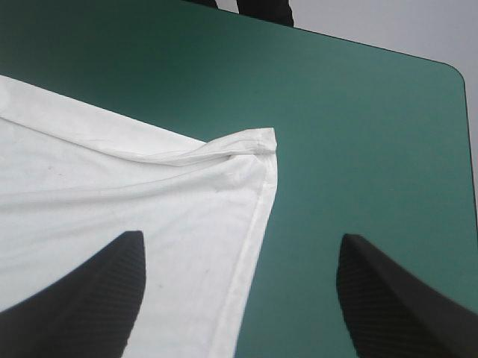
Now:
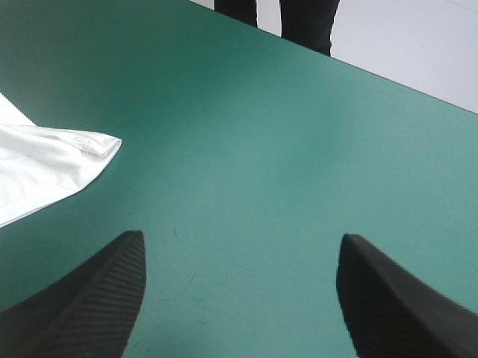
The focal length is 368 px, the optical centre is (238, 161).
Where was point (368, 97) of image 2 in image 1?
[325, 63]
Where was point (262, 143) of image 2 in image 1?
[219, 127]
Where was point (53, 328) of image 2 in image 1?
on the gripper
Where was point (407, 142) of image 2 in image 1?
[370, 104]
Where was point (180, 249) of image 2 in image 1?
hidden
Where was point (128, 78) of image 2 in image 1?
[69, 79]
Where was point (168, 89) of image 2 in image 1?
[113, 84]
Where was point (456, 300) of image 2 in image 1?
[434, 258]
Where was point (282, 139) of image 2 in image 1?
[239, 119]
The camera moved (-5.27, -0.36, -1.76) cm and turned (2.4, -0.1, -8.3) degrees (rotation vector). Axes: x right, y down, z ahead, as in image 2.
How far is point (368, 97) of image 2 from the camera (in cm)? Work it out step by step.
Same point in image 1: (325, 63)
Lens distortion: small
With the camera's turn undone = (325, 63) rotated by (-2.4, 0.1, 8.3) degrees = (337, 93)
Shift in x = 337 - 368 = -31 px
Pixels from centre = 337 - 238 = 99 px
Depth = (focal length × move right - pixels from centre × move ahead) / shift = (368 × (-5.27) - 99 × (-1.76)) / (-31) = (-1939.36 - (-174.24)) / (-31) = -1765.12 / (-31) = 56.9 cm
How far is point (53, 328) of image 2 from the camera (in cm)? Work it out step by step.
Same point in image 1: it moves with the camera, so can't triangulate
Estimated depth ≈ 6.7 cm
